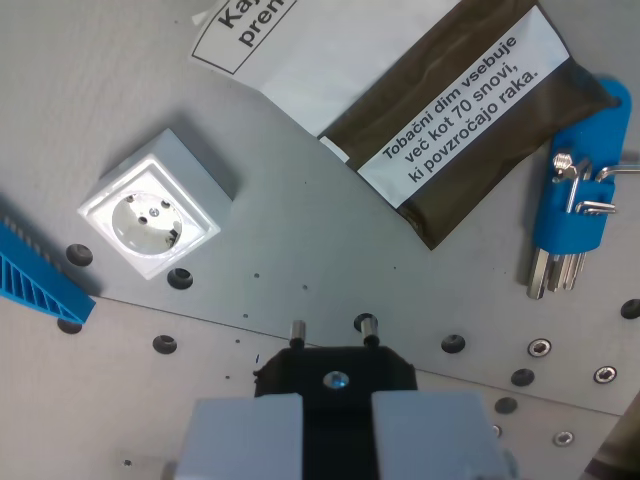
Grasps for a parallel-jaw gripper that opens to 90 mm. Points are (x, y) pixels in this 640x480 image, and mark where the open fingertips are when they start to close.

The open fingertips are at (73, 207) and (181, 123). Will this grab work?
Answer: Yes

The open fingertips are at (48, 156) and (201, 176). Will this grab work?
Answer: No

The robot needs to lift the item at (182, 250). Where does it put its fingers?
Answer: [[127, 132], [208, 248]]

